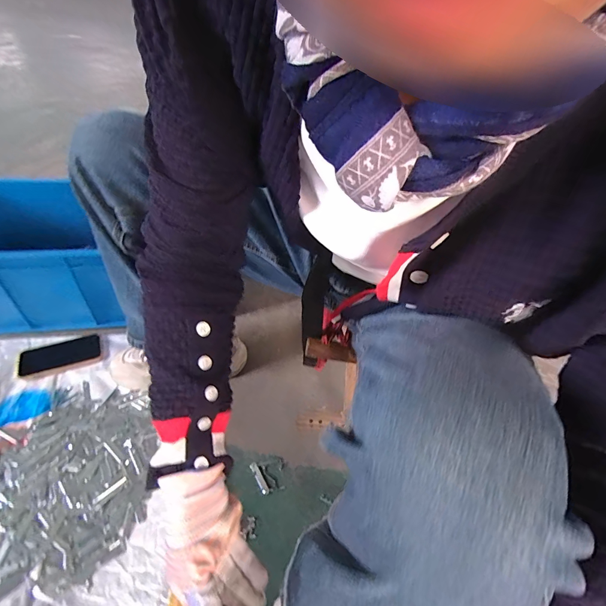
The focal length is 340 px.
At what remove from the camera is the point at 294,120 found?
0.197 metres

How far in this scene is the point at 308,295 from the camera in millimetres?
455

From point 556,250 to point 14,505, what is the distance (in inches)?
29.27

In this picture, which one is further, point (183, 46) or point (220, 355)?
point (220, 355)

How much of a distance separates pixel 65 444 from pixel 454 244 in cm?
69.0

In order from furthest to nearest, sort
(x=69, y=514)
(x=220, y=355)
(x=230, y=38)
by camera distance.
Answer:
(x=69, y=514)
(x=220, y=355)
(x=230, y=38)

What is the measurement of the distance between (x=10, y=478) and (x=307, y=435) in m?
0.485

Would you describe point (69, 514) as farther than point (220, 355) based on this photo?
Yes

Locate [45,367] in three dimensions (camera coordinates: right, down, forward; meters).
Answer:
(-0.520, 0.130, 0.691)

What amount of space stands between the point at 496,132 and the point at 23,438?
30.73 inches

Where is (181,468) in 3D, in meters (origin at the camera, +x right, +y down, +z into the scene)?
(-0.104, 0.143, 0.294)

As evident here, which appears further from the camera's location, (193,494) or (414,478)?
(193,494)

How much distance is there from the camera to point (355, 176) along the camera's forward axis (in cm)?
14.6

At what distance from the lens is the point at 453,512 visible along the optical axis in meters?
0.144

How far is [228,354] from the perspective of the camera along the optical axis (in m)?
0.332

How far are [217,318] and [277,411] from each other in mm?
413

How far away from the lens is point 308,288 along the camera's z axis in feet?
1.484

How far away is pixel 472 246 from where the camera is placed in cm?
19.7

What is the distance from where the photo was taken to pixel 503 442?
0.150 m

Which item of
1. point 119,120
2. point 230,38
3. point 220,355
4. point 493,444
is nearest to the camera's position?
point 493,444

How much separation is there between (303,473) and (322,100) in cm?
59.5

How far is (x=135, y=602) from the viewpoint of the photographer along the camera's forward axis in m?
0.440

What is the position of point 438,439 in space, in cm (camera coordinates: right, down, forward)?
(6.2, 6.2, 15.6)
